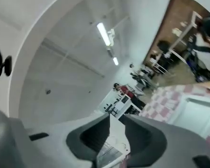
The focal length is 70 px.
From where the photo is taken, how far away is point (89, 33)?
255.6 centimetres

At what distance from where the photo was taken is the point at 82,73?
418.7 cm

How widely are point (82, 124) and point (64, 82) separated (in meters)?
4.04

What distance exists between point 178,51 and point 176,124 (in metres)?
3.40

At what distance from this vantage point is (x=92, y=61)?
404.2 centimetres

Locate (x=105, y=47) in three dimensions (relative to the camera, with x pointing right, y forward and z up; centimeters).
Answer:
(-5.2, 390.9, 210.7)

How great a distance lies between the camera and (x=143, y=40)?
302.8 centimetres

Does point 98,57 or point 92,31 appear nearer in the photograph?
point 92,31

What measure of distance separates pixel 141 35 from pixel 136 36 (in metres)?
0.33

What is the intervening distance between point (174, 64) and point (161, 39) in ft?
4.12

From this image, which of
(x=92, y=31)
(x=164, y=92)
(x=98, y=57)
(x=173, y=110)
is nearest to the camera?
(x=173, y=110)

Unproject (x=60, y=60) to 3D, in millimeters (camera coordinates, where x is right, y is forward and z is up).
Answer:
(-1772, 2558, 896)

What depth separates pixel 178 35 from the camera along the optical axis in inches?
41.86

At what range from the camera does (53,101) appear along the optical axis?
367.4 centimetres

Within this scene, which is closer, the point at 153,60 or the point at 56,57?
the point at 56,57

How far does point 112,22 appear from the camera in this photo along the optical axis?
2.59 m

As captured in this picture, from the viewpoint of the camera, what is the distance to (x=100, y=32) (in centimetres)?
219.0

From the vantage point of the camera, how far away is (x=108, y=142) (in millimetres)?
375

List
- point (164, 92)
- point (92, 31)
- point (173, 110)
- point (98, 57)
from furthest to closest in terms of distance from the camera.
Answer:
1. point (98, 57)
2. point (92, 31)
3. point (164, 92)
4. point (173, 110)

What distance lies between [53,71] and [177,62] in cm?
505.0

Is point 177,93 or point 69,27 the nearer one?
point 177,93

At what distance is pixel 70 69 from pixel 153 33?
4060 mm

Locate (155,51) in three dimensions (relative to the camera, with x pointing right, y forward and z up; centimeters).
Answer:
(254.2, 290.2, 169.8)
